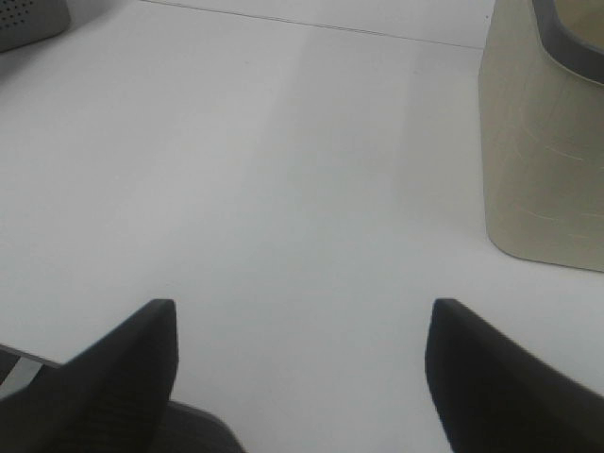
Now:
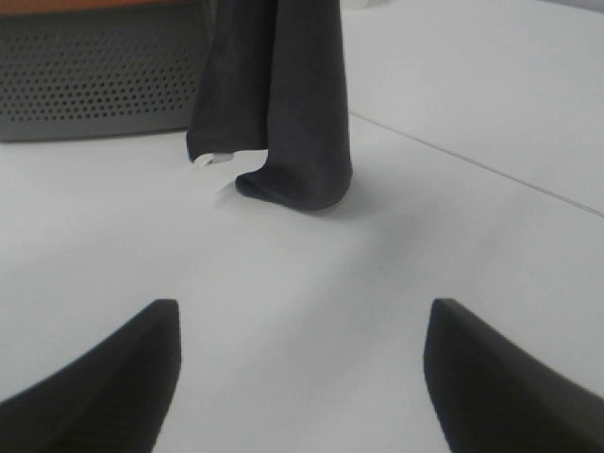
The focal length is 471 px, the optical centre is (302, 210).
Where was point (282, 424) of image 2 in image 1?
[221, 205]
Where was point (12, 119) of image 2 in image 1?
out of view
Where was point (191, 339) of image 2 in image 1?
[140, 186]
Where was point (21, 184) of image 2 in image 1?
out of view
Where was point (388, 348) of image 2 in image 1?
[270, 154]
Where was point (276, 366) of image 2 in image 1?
[205, 182]
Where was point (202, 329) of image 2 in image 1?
[146, 180]
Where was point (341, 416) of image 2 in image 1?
[254, 191]
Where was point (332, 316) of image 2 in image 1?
[230, 149]
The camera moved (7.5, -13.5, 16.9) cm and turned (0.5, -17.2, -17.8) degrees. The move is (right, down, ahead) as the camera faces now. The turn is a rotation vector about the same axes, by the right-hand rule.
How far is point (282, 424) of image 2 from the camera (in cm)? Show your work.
Match in image 1: (221, 205)
Lens distortion: small
Corrected for the turn = (221, 205) rotated by (-0.5, 17.2, 17.8) degrees = (366, 207)
Shift in y = 207 - 424 = -217 px
Pixels from centre = 207 - 210 = -3 px
Depth = (focal length * move down - pixels from centre * move ahead) / shift = (471 * (-13.5) - (-3) * 16.9) / (-217) = (-6358.5 - (-50.7)) / (-217) = -6307.8 / (-217) = 29.1 cm
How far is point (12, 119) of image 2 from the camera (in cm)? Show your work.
Match in image 1: out of view, so can't triangulate
Depth by eye ≈ 45.0 cm
